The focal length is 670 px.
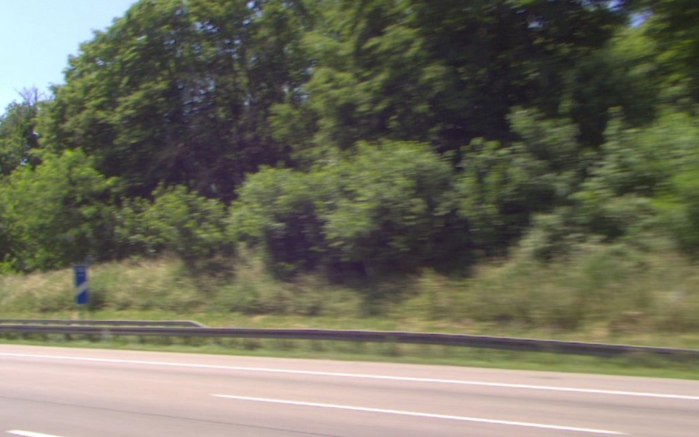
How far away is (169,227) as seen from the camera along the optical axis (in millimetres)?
32919

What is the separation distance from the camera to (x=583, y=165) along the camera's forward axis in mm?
24001

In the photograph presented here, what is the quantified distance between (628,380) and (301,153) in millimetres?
18222

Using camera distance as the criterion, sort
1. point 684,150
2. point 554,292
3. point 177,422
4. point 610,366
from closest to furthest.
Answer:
1. point 177,422
2. point 610,366
3. point 554,292
4. point 684,150

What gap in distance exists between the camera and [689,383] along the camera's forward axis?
13350 mm

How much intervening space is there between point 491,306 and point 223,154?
24663 millimetres

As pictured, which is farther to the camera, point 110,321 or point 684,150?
point 110,321

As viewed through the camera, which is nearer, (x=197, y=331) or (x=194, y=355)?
(x=194, y=355)

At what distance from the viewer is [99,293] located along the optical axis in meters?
29.0

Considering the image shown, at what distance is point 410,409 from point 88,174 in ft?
102

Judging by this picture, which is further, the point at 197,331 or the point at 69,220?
the point at 69,220

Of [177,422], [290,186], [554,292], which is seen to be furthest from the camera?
[290,186]

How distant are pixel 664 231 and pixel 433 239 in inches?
272

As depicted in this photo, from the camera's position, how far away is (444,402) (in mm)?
10321

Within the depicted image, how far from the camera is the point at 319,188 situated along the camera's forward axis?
2581 centimetres

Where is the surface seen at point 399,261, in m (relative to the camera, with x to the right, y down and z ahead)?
(1.77, 1.49, 23.93)

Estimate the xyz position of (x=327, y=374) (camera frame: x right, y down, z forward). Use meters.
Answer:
(-0.49, 3.25, 14.16)

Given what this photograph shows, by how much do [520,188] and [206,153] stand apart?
22.1 m

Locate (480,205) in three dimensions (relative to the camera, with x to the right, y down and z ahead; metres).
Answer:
(4.50, -0.39, 23.61)

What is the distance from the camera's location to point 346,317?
73.3ft

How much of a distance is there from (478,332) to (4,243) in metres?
41.5

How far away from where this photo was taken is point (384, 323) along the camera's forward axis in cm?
2137

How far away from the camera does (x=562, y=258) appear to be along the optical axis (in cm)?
2036
